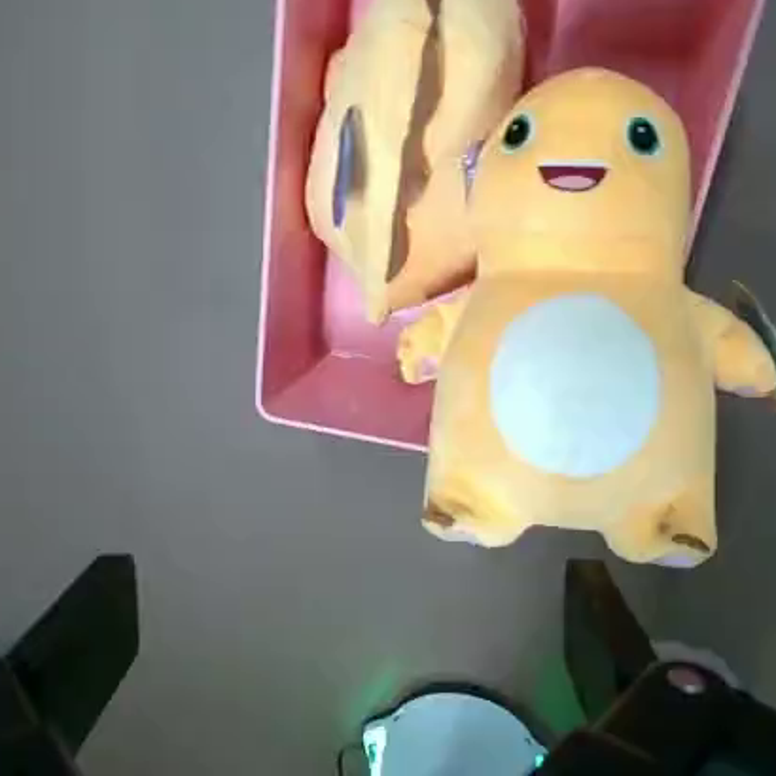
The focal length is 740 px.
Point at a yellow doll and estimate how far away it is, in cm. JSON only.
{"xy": [578, 358], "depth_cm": 33.3}
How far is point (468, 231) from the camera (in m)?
0.407
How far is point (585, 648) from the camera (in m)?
0.123
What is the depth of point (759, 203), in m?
0.477
